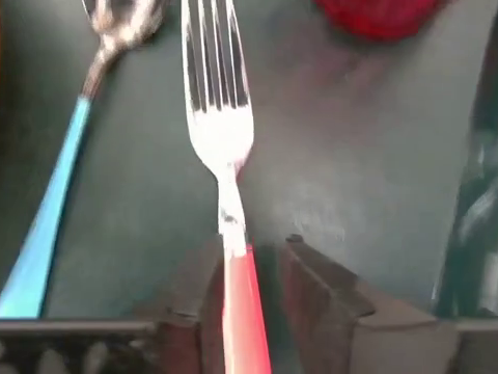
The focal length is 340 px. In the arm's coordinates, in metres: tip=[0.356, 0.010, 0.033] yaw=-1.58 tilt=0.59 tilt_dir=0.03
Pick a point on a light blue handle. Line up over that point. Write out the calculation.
Light blue handle: at (19, 304)
Going straight down, the gripper lands at: (250, 251)
Error right in the image ≈ -0.094 m
Error up in the image ≈ -0.021 m
Image right, in the arm's axes = (cos(yaw), sin(yaw)) = (cos(-1.58), sin(-1.58)) = (-0.009, -1.000)
Image up, in the arm's axes = (-sin(yaw), cos(yaw)) = (1.000, -0.009)
Move = error right × image right + error up × image up = -0.094 × (-0.009, -1.000) + (-0.021) × (1.000, -0.009) = (-0.020, 0.094) m
Goal = tip + move = (0.356, 0.010) + (-0.020, 0.094) = (0.336, 0.104) m
Distance to move = √((-0.020)² + 0.094²) = 0.096 m
Lined up already (within 0.02 m)? 0.096 ≥ 0.02, so no
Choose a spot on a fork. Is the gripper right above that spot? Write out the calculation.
Fork: at (217, 103)
Going straight down, the gripper lands at: (250, 251)
Error right in the image ≈ -0.013 m
Error up in the image ≈ 0.063 m
Image right, in the arm's axes = (cos(yaw), sin(yaw)) = (cos(-1.58), sin(-1.58)) = (-0.009, -1.000)
Image up, in the arm's axes = (-sin(yaw), cos(yaw)) = (1.000, -0.009)
Move = error right × image right + error up × image up = -0.013 × (-0.009, -1.000) + 0.063 × (1.000, -0.009) = (0.063, 0.012) m
Goal = tip + move = (0.356, 0.010) + (0.063, 0.012) = (0.419, 0.022) m
Distance to move = √(0.063² + 0.012²) = 0.064 m
Lined up (within 0.02 m)? 0.064 ≥ 0.02, so no
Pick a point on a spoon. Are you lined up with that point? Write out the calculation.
Spoon: at (126, 29)
Going straight down, the gripper lands at: (250, 251)
Error right in the image ≈ -0.053 m
Error up in the image ≈ 0.099 m
Image right, in the arm's axes = (cos(yaw), sin(yaw)) = (cos(-1.58), sin(-1.58)) = (-0.009, -1.000)
Image up, in the arm's axes = (-sin(yaw), cos(yaw)) = (1.000, -0.009)
Move = error right × image right + error up × image up = -0.053 × (-0.009, -1.000) + 0.099 × (1.000, -0.009) = (0.099, 0.052) m
Goal = tip + move = (0.356, 0.010) + (0.099, 0.052) = (0.455, 0.062) m
Distance to move = √(0.099² + 0.052²) = 0.112 m
Lined up (within 0.02 m)? 0.112 ≥ 0.02, so no
